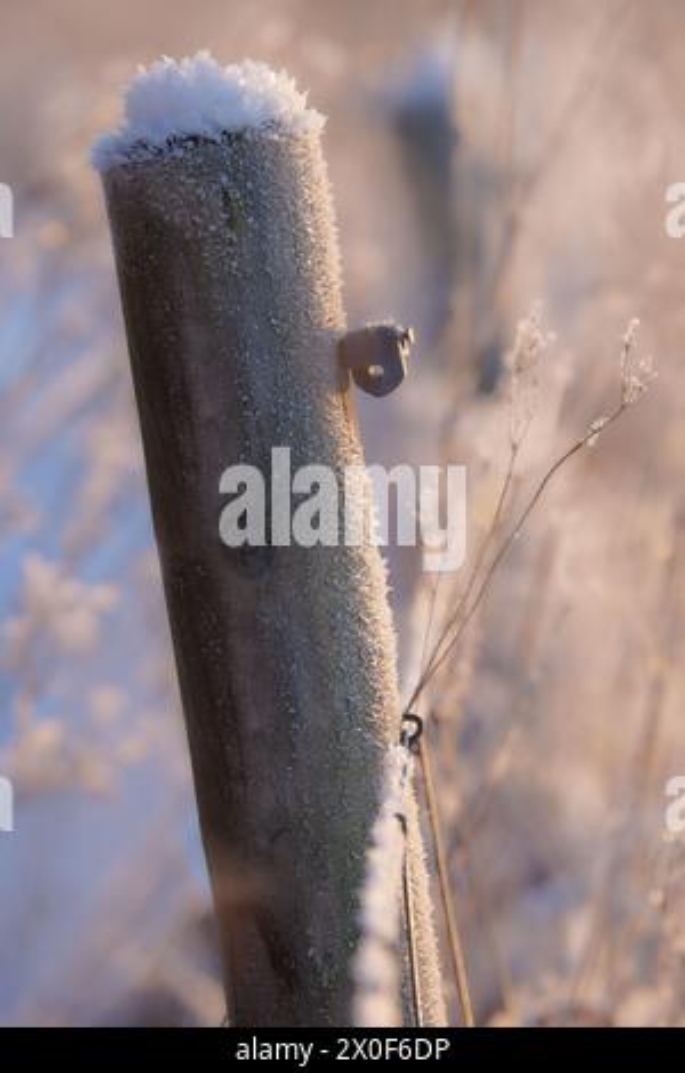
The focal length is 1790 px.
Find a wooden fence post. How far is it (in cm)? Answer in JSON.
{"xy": [263, 603], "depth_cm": 78.5}
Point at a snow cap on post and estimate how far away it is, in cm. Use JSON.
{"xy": [202, 108], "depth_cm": 77.2}
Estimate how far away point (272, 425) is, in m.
0.778
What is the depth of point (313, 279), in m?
0.797
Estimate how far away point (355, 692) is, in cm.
80.8
